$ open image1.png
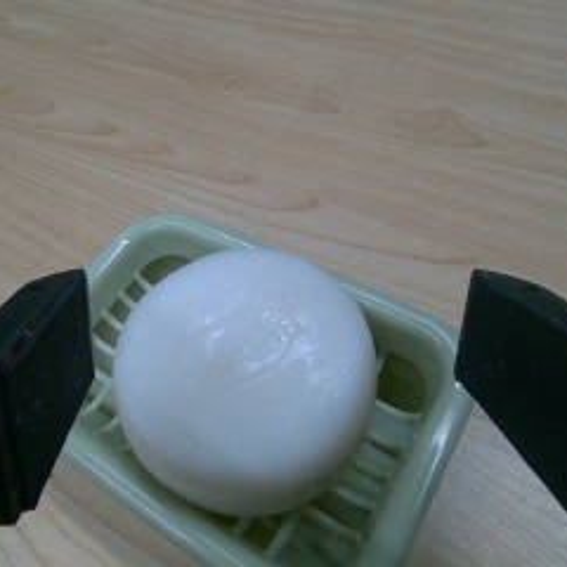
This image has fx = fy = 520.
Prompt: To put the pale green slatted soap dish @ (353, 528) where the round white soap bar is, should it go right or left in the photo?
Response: left

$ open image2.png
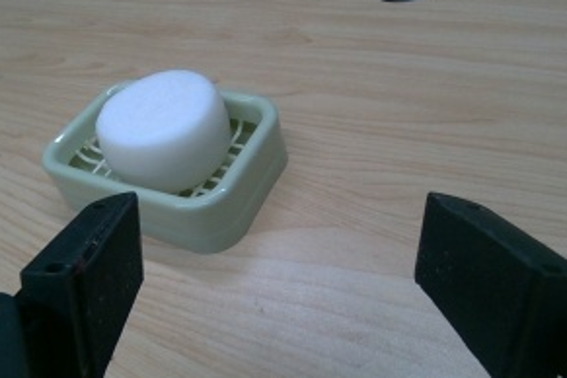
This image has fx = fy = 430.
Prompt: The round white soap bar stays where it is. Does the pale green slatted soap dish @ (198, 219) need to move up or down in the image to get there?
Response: up

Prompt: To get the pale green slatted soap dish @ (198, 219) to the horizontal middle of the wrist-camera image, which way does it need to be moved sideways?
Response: right

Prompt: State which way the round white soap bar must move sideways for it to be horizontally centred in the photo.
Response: right

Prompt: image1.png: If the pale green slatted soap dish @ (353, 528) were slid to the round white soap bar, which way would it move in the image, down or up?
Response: up

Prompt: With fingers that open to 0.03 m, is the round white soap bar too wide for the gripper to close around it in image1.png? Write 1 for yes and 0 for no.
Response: 1

